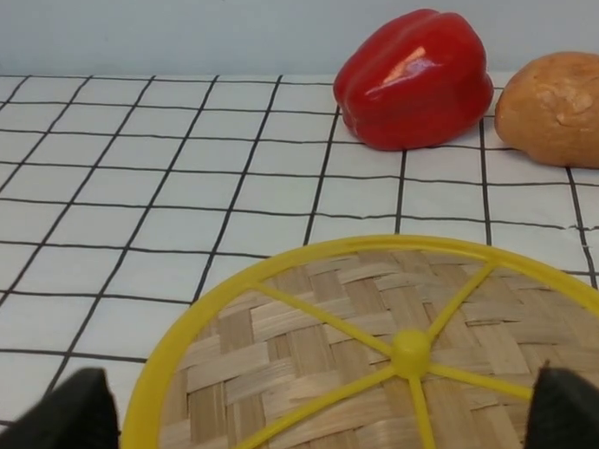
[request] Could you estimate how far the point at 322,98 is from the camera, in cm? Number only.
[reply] 52.9
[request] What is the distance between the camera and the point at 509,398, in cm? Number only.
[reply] 27.7
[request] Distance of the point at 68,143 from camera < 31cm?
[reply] No
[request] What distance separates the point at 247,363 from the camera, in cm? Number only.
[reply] 30.9
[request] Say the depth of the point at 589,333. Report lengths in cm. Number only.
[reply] 31.5
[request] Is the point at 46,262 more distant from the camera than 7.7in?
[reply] Yes
